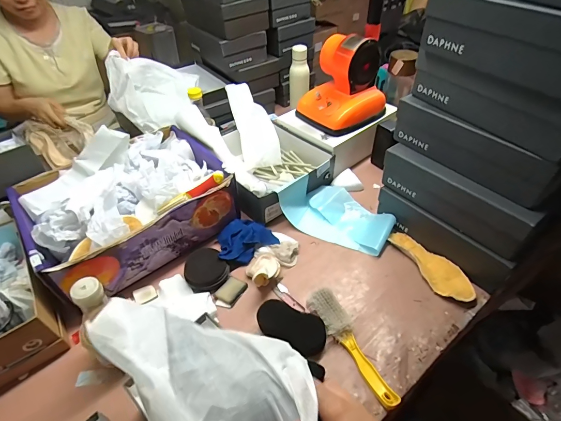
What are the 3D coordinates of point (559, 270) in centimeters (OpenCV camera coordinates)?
(75.1, 16.1, 89.6)

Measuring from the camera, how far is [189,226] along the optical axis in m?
0.723

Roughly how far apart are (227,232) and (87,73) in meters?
0.882

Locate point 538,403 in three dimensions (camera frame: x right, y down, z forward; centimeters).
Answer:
(63.5, 47.5, 82.0)

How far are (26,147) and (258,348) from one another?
2.551 ft

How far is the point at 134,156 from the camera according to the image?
2.540ft

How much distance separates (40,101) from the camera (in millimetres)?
1012

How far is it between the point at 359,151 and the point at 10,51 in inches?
44.57

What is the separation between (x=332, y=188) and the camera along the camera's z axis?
0.862 m

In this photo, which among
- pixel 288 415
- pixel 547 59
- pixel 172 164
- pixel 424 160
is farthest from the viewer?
pixel 172 164

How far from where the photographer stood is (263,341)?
329 mm

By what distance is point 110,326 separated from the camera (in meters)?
0.319

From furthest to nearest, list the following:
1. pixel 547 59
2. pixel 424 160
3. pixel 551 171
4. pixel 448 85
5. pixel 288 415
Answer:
pixel 424 160
pixel 448 85
pixel 551 171
pixel 547 59
pixel 288 415

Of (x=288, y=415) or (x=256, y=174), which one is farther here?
(x=256, y=174)

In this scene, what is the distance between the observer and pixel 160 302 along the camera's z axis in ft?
2.114

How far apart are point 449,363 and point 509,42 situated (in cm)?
78.7

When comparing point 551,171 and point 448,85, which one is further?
point 448,85

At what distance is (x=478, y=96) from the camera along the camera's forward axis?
55.9 cm

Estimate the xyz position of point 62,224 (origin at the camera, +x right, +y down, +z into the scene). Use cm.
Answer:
(-41.6, 2.7, 63.7)

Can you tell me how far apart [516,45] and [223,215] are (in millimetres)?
606

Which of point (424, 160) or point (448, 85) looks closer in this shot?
point (448, 85)

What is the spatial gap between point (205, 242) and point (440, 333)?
0.517 m

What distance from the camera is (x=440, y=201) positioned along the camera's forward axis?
66.2cm
